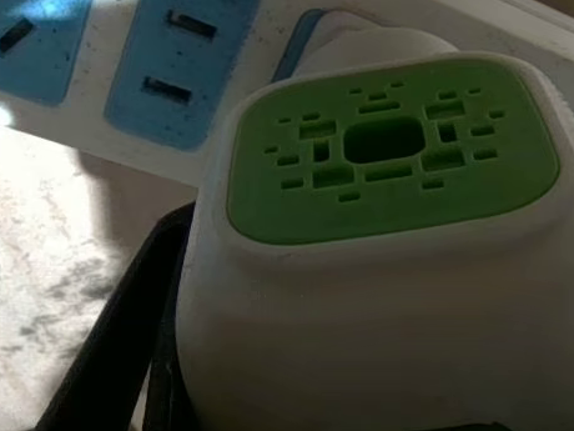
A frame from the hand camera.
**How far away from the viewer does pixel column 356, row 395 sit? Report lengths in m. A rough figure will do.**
Looks like 0.08 m.

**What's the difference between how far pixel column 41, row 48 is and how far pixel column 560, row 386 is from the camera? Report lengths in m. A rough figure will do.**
Close to 0.06 m.

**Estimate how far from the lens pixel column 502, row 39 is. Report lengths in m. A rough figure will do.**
It's roughly 0.15 m from the lens.

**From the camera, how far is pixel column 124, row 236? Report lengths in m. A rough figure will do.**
Roughly 0.21 m.

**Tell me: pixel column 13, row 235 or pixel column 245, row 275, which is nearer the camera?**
Pixel column 245, row 275 is closer to the camera.

